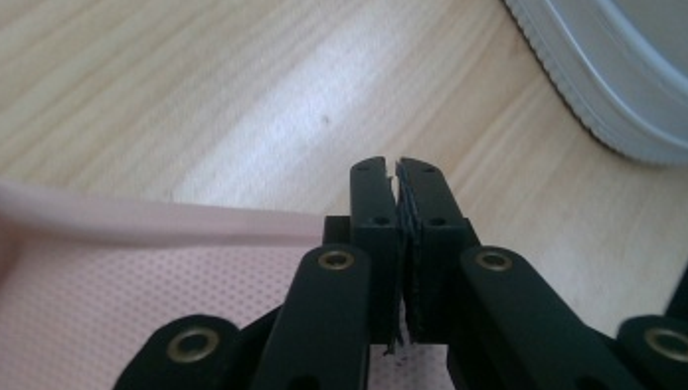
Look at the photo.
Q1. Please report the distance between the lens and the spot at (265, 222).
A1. 0.135 m

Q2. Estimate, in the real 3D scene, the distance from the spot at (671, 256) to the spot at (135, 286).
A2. 0.185 m

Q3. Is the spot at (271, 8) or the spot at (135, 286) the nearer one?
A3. the spot at (135, 286)

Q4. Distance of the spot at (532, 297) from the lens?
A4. 0.064 m

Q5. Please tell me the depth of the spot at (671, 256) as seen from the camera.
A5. 0.154 m

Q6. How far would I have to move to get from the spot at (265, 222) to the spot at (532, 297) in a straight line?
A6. 0.089 m

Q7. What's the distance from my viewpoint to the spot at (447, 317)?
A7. 0.082 m

